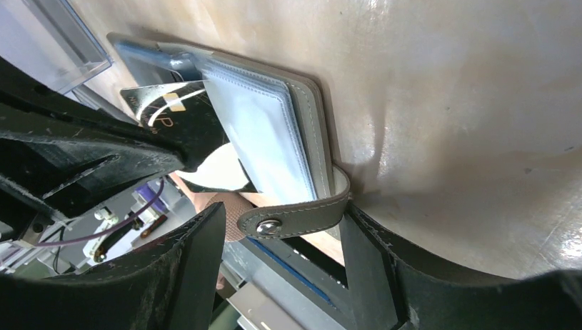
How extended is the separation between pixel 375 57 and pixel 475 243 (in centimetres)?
7.1

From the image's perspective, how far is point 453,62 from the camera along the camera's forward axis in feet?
0.221

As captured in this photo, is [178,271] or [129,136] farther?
[129,136]

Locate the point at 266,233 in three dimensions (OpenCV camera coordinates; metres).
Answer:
(-0.009, 0.027, 0.120)

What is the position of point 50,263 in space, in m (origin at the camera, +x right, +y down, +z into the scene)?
(-0.611, 0.249, 0.774)

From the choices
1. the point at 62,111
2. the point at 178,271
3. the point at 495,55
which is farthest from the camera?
the point at 62,111

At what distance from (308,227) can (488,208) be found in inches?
2.51

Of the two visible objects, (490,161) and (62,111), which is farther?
(62,111)

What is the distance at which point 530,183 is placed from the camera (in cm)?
7.4

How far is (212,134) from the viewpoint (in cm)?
17.7

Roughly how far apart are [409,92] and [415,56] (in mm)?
11

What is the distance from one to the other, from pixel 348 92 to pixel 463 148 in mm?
37

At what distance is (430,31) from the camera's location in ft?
0.217

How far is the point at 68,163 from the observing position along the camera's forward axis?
0.571 ft

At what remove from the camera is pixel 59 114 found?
16.3 centimetres

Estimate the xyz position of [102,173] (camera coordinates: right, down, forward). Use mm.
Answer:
(-112, 5, 181)

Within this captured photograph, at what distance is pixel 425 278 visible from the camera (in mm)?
62

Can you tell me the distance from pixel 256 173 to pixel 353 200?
0.211 feet

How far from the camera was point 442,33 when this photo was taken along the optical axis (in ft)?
0.213

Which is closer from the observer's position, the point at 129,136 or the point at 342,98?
the point at 342,98

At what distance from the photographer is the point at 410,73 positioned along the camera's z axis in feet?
0.251

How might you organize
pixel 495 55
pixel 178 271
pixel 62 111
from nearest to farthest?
pixel 495 55 < pixel 178 271 < pixel 62 111

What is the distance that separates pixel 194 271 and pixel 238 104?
73 mm
